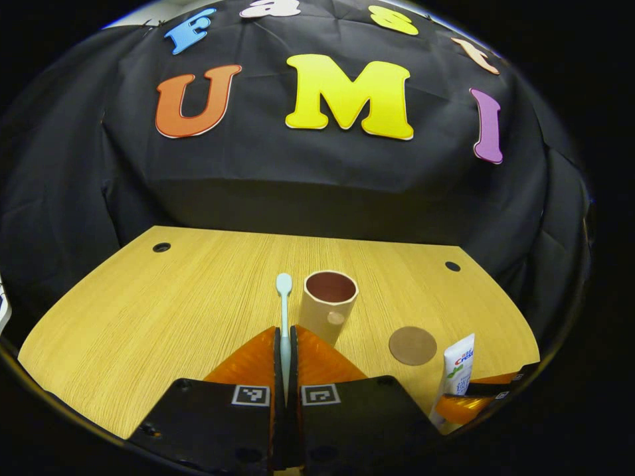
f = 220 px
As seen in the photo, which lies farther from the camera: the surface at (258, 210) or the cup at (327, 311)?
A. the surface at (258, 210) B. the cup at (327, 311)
A. the surface at (258, 210)
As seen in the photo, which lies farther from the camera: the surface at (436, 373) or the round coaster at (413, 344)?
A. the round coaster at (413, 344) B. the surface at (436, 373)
A. the round coaster at (413, 344)
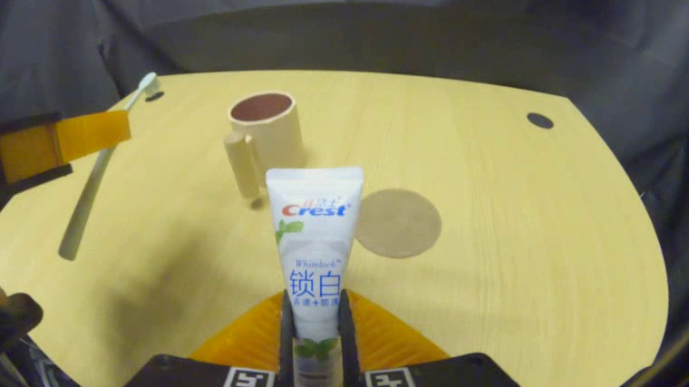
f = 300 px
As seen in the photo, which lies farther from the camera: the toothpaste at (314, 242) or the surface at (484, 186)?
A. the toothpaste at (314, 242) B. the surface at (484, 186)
B. the surface at (484, 186)
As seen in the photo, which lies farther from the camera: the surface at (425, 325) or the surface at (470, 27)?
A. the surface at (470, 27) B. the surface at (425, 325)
A. the surface at (470, 27)
